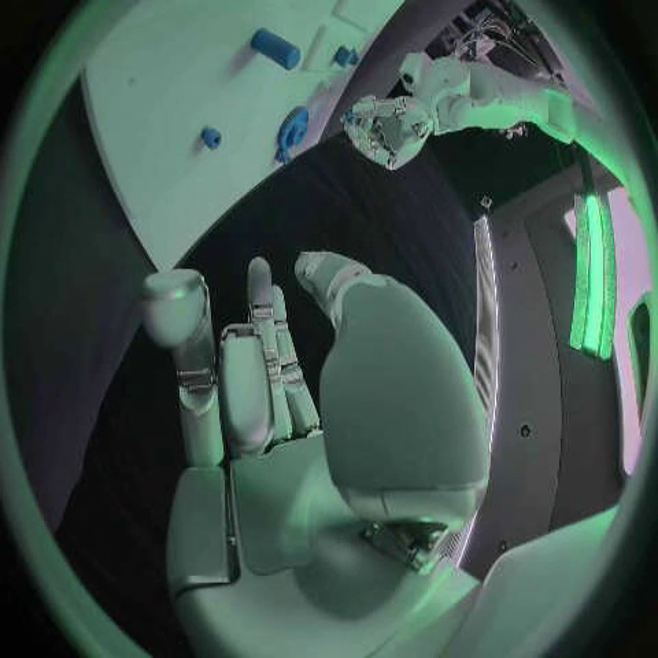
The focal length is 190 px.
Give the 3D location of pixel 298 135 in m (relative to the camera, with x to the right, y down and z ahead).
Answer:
(-0.040, -0.235, 0.218)

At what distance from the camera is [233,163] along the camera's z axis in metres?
0.171

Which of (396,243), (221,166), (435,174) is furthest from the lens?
(435,174)

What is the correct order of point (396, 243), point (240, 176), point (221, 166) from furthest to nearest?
point (396, 243) → point (240, 176) → point (221, 166)

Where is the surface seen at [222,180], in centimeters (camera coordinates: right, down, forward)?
(-12.3, -14.3, 17.4)

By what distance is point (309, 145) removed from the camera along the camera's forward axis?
33.1cm

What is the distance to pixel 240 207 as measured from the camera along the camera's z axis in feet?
0.807

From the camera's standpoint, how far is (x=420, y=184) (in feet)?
4.010

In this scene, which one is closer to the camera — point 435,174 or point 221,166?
point 221,166

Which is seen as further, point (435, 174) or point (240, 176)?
point (435, 174)

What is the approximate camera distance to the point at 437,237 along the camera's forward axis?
4.216 feet

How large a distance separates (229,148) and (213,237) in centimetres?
10.6

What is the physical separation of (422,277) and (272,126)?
1.144m

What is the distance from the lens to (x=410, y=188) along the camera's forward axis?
43.87 inches

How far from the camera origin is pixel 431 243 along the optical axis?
1198mm

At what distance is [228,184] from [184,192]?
0.246 ft

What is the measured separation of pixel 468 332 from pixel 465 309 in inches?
7.53

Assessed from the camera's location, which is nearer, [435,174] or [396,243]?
[396,243]

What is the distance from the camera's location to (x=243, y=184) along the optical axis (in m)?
0.221

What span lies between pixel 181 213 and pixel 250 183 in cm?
13.0

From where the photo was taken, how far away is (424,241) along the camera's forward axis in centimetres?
113.5

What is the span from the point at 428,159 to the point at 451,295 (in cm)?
123.1

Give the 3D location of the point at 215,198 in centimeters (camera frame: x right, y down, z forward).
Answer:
(-13.7, -13.1, 18.5)
